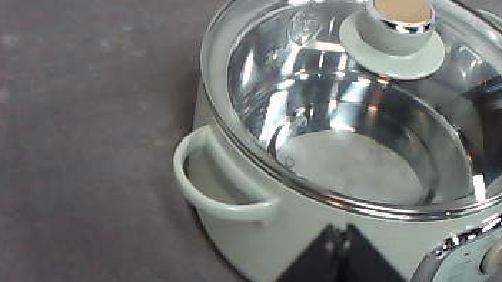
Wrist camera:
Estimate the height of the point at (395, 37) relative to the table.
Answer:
18.2 centimetres
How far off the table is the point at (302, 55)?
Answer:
9.0 centimetres
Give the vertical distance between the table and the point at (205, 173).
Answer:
9.3 centimetres
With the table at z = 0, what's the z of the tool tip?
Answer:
30.4 centimetres
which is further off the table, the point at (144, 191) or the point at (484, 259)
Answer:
the point at (484, 259)
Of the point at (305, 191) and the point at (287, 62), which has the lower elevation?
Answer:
the point at (287, 62)
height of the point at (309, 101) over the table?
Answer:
4.9 centimetres
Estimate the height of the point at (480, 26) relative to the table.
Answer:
13.1 centimetres
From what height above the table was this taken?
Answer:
41.6 centimetres
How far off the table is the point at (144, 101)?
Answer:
0.0 centimetres
